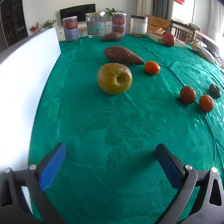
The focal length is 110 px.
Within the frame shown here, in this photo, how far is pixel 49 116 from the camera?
5.40 inches

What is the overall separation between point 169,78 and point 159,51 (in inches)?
6.97

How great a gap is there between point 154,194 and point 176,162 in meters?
0.046

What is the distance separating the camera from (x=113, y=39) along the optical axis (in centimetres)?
33.1

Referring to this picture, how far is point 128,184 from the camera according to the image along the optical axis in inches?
3.53

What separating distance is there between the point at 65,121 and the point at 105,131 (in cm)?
5.6

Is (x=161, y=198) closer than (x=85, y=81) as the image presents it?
Yes

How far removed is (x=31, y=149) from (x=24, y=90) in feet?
0.273

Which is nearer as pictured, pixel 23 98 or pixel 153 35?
pixel 23 98

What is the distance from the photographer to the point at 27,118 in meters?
0.113

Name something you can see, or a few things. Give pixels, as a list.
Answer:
- white box (8, 96)

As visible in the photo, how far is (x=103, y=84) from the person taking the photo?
0.451 ft

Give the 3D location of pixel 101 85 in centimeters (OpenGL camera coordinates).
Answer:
(-1.4, 3.6, -14.0)

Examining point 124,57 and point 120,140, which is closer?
point 120,140

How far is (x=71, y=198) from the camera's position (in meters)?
0.076

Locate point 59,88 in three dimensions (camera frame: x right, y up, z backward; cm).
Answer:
(-9.6, 4.3, -17.4)

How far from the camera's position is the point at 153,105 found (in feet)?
0.498

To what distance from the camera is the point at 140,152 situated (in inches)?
4.36
